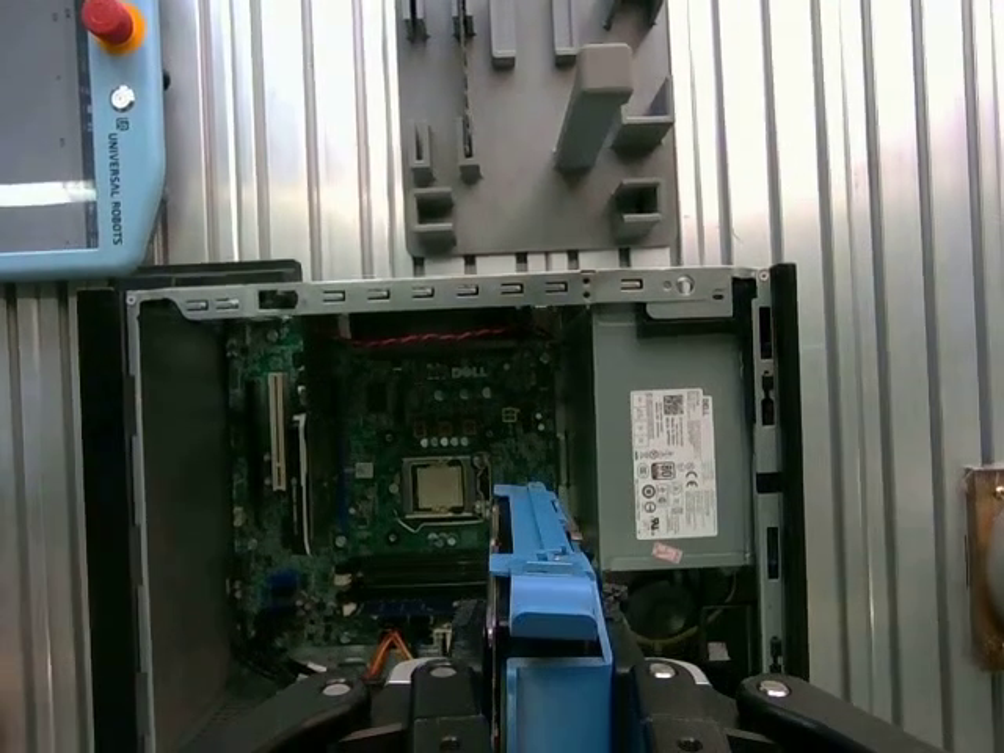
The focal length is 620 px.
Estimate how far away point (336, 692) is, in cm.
10.7
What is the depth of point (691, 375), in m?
0.323
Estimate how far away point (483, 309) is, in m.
0.320
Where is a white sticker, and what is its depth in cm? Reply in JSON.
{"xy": [670, 419], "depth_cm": 32.3}
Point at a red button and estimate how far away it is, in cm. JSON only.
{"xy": [116, 24], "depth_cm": 41.9}
